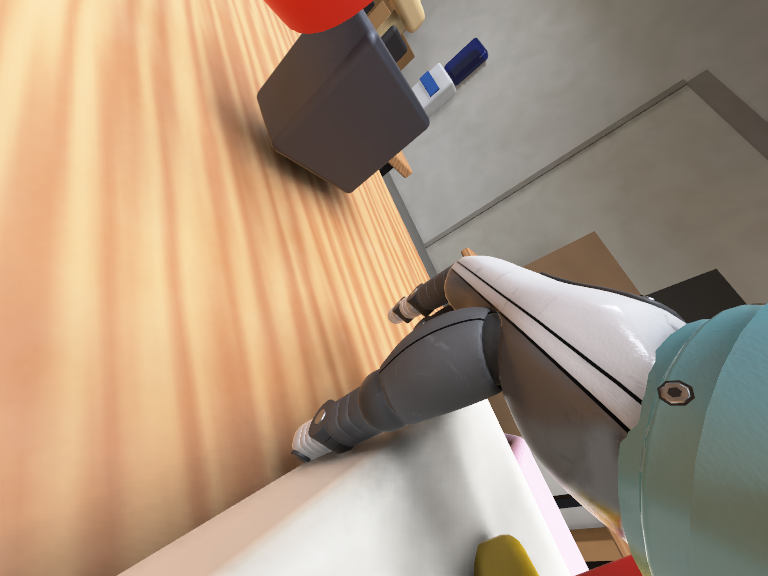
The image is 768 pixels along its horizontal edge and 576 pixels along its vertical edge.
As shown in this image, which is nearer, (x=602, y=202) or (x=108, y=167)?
(x=108, y=167)

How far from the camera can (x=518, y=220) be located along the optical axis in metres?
3.241

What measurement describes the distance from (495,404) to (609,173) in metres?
2.641

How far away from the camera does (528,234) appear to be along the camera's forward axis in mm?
3173

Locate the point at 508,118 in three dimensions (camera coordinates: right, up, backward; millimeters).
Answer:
(1579, 2150, -3450)

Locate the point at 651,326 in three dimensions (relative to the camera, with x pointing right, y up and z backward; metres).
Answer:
(0.053, -0.008, -0.054)

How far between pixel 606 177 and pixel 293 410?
377.8 cm

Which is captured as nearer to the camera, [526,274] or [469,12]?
[526,274]

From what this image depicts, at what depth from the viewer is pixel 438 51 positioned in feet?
13.307

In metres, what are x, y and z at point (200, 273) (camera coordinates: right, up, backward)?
(-0.111, 0.009, -0.165)

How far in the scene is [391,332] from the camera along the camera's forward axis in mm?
316

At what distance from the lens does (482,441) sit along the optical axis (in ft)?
0.502

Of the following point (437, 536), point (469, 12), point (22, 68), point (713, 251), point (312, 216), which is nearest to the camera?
point (437, 536)

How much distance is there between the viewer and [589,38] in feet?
10.057

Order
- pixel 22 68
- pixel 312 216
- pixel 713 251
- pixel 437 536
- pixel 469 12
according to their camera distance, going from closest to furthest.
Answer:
pixel 437 536 → pixel 22 68 → pixel 312 216 → pixel 713 251 → pixel 469 12

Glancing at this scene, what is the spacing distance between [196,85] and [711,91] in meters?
4.215

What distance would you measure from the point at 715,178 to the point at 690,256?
28.18 inches

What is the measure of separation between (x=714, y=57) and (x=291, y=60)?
171.49 inches

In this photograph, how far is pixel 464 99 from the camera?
3.778 metres

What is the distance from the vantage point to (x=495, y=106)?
3548mm

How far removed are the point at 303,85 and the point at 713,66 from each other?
4.319 m

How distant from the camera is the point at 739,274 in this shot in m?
2.308
